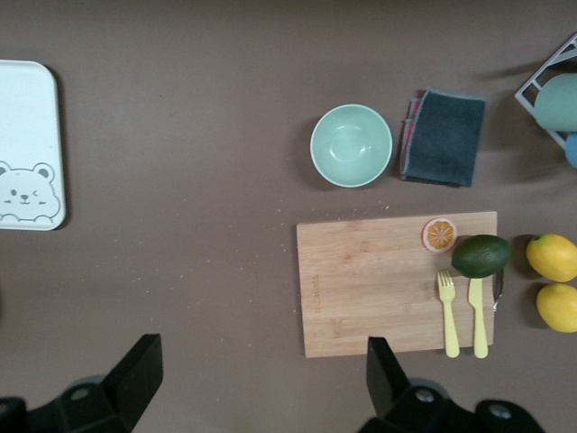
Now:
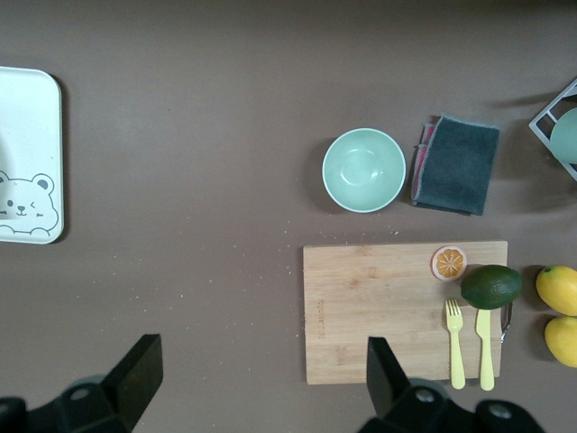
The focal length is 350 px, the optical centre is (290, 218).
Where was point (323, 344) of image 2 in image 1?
[319, 318]
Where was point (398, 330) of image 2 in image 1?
[392, 302]
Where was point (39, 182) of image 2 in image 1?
[40, 171]
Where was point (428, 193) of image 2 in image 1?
[416, 166]
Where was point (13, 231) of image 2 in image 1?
[18, 219]
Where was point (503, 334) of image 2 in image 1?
[495, 303]
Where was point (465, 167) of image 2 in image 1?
[452, 139]
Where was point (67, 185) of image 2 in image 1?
[66, 173]
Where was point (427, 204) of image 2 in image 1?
[416, 177]
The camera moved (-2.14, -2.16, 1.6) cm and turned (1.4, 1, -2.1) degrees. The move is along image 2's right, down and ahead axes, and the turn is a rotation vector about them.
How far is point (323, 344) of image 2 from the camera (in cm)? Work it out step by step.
In image 1: (319, 318)
Lens distortion: small
With the camera's turn undone = (319, 318) rotated by (-1.4, -1, 2.1) degrees = (309, 328)
Shift in y = 328 - 344 = -16 px
Pixels from centre = 328 - 218 = 110 px
Depth = (focal length * move down - pixels from centre * move ahead) / shift = (350 * (-2.16) - 110 * 1.6) / (-16) = (-756 - 176) / (-16) = -932 / (-16) = 58.2 cm
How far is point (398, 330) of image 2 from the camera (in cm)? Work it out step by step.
In image 1: (392, 302)
Lens distortion: small
With the camera's turn undone = (392, 302) rotated by (-1.4, -1, 2.1) degrees = (383, 314)
Shift in y = 314 - 330 = -16 px
Pixels from centre = 314 - 218 = 96 px
Depth = (focal length * move down - pixels from centre * move ahead) / shift = (350 * (-2.16) - 96 * 1.6) / (-16) = (-756 - 153.6) / (-16) = -909.6 / (-16) = 56.9 cm
